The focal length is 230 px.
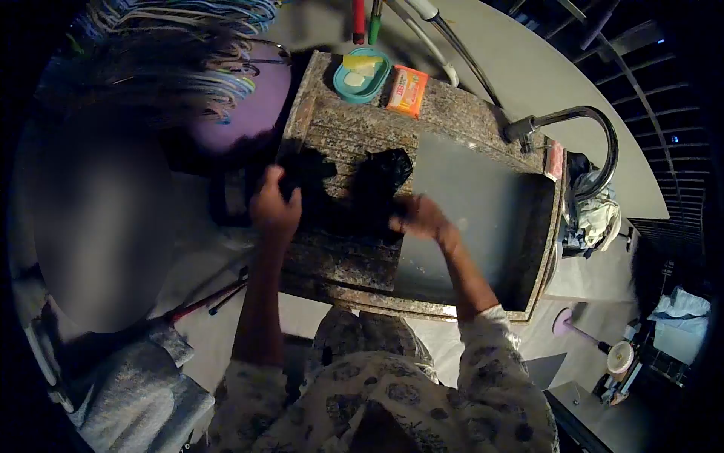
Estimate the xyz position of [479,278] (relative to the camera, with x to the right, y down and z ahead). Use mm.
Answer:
(202, 85, 366)

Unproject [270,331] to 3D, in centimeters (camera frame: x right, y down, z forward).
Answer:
(-15.0, 16.3, 32.4)

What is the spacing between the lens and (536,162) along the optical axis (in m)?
0.53

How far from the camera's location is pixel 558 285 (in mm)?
1032

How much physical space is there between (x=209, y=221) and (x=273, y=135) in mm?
309

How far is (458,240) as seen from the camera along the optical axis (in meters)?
0.39

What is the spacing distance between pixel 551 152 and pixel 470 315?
0.56m

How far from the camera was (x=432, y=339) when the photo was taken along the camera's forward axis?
1539 millimetres

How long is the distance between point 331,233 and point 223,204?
13.04 inches

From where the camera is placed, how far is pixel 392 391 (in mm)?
259

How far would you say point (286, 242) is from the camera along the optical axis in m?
0.35

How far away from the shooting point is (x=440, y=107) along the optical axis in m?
0.49

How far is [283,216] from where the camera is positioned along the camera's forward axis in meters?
0.35

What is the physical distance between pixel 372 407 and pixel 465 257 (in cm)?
28.2

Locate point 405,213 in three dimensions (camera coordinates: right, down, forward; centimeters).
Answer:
(8.0, -3.1, 45.0)

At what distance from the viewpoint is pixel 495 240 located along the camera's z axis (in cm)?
69.1

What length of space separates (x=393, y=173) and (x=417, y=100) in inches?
7.79

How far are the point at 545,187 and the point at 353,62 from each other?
29.05 inches
